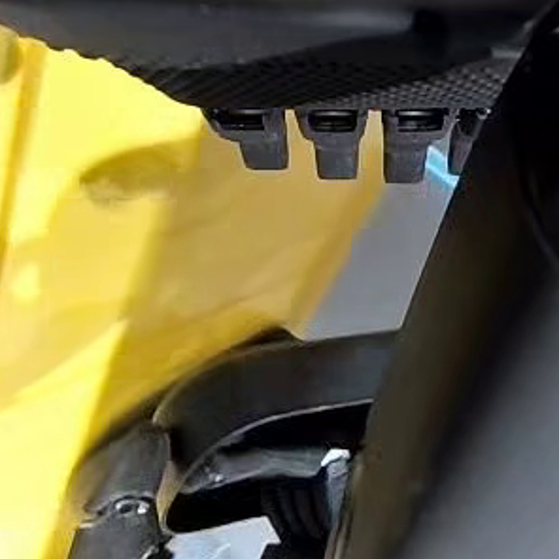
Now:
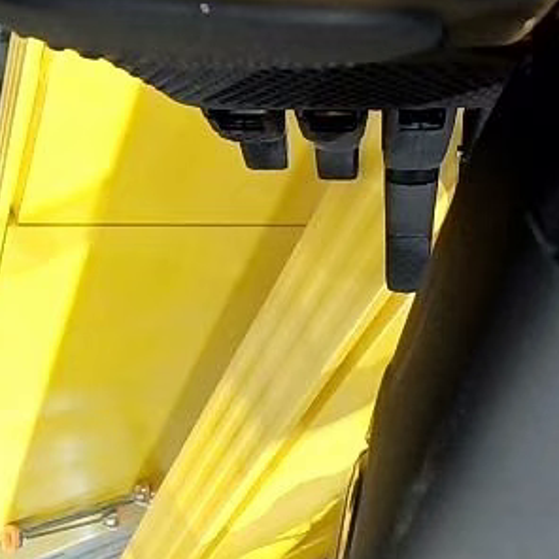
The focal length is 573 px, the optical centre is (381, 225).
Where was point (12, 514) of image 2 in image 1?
out of view
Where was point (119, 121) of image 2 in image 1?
out of view
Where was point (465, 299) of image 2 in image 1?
on the gripper
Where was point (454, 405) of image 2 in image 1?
on the gripper
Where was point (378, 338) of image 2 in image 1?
out of view
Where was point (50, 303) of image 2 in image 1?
out of view
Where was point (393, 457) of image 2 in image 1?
on the gripper
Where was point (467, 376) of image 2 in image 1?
on the gripper
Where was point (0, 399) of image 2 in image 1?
out of view
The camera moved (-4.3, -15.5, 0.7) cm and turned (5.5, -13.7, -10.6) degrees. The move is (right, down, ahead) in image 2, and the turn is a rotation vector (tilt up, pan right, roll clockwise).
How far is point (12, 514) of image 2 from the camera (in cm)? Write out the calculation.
Same point in image 1: out of view, so can't triangulate
Depth ≈ 92.3 cm
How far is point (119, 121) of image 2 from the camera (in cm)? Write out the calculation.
Same point in image 1: out of view, so can't triangulate
Depth ≈ 55.1 cm
